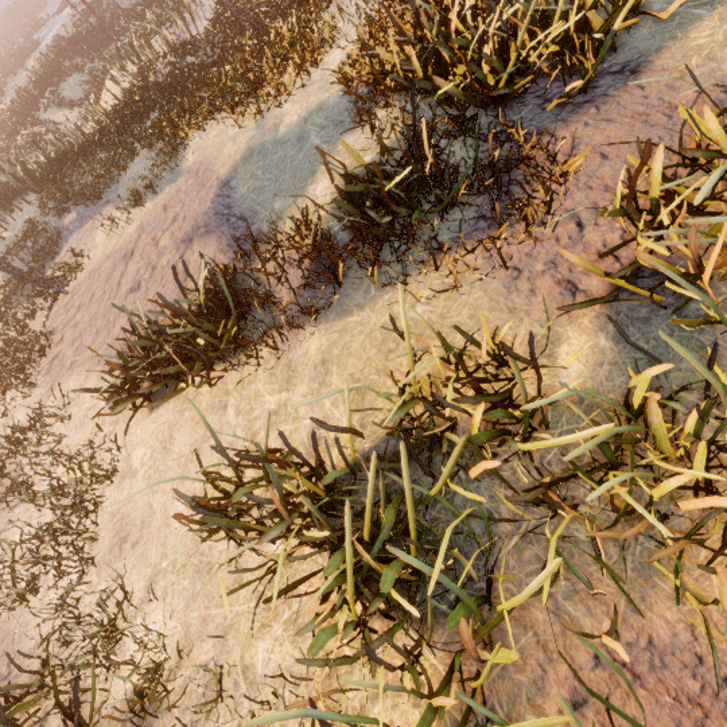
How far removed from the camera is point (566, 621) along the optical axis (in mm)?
3222

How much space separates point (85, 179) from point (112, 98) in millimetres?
8446

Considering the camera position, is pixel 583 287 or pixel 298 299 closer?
pixel 583 287

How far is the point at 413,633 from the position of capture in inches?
144

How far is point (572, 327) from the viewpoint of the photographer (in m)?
3.99

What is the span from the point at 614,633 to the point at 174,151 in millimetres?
11810

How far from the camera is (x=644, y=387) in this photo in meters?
3.04

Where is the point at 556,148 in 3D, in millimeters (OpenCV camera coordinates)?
(2044, -2294, 4541)

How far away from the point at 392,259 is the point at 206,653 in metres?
4.73

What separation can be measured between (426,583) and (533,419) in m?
1.67

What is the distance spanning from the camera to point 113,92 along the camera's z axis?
18.7 metres

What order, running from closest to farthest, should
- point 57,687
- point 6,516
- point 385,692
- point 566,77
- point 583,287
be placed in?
1. point 385,692
2. point 583,287
3. point 57,687
4. point 566,77
5. point 6,516

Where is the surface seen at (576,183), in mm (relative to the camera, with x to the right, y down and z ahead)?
(2235, -1903, 4524)

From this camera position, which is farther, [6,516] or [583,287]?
[6,516]

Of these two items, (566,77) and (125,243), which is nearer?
(566,77)

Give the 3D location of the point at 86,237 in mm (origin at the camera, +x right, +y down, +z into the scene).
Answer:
(-7329, -3349, 10939)

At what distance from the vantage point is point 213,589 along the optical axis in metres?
4.71

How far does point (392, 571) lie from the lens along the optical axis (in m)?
3.36

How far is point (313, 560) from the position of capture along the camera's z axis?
399 cm

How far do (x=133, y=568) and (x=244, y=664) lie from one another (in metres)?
2.10

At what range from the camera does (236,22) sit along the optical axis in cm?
1656

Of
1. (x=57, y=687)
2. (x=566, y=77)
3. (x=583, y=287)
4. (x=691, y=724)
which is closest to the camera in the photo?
(x=691, y=724)

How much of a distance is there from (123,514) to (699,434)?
6.43 m
